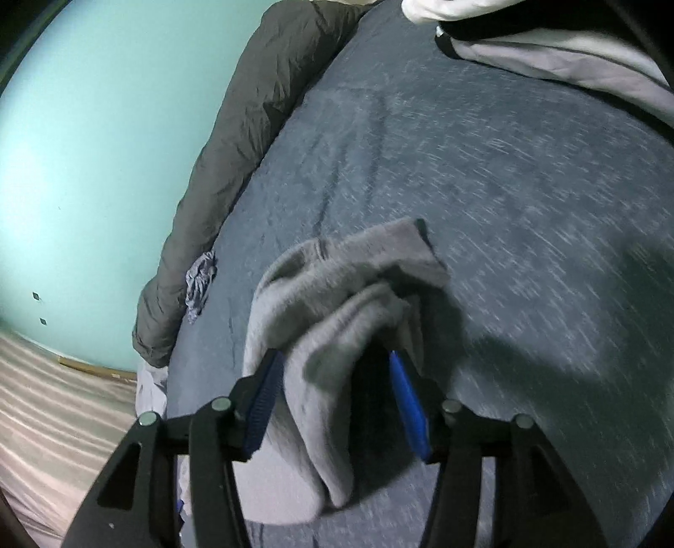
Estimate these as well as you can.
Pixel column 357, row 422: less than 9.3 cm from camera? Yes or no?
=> no
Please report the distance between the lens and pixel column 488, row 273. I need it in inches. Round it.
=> Estimated at 6 in.
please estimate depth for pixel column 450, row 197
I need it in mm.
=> Close to 195 mm.
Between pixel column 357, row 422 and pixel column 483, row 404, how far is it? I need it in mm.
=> approx 112 mm
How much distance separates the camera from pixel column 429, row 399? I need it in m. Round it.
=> About 0.08 m from the camera.
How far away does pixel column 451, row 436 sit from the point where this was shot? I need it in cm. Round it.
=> Depth: 6 cm.
